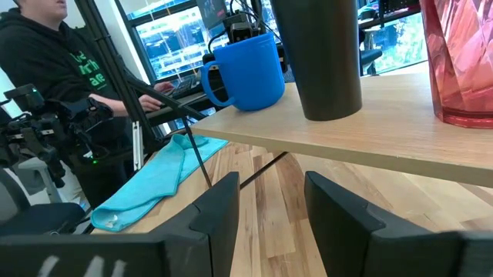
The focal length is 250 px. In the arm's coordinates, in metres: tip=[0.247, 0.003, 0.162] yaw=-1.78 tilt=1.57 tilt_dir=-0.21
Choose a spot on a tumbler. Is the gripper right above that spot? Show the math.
Tumbler: pixel (460, 57)
Going straight down, the gripper lands: below the image
Gap right in the image ≈ 0.138 m
Gap up in the image ≈ 0.081 m
Image right, in the arm's axes = (cos(yaw), sin(yaw)) = (cos(-1.78), sin(-1.78)) = (-0.208, -0.978)
Image up, in the arm's axes = (-sin(yaw), cos(yaw)) = (0.978, -0.208)
Move = gap right × image right + gap up × image up = 0.138 × (-0.208, -0.978) + 0.081 × (0.978, -0.208) = (0.051, -0.152) m
Goal = tip + move = (0.247, 0.003) + (0.051, -0.152) = (0.298, -0.149) m
Length of the move = √(0.051² + (-0.152)²) = 0.160 m
Lined up (within 0.02 m)? 0.160 ≥ 0.02, so no
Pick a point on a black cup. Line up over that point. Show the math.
Black cup: pixel (317, 56)
Going straight down, the gripper lands: below the image
Gap right in the image ≈ 0.059 m
Gap up in the image ≈ 0.139 m
Image right, in the arm's axes = (cos(yaw), sin(yaw)) = (cos(-1.78), sin(-1.78)) = (-0.208, -0.978)
Image up, in the arm's axes = (-sin(yaw), cos(yaw)) = (0.978, -0.208)
Move = gap right × image right + gap up × image up = 0.059 × (-0.208, -0.978) + 0.139 × (0.978, -0.208) = (0.124, -0.087) m
Goal = tip + move = (0.247, 0.003) + (0.124, -0.087) = (0.371, -0.084) m
Length of the move = √(0.124² + (-0.087)²) = 0.151 m
Lined up before the move (within 0.02 m)? 0.151 ≥ 0.02, so no
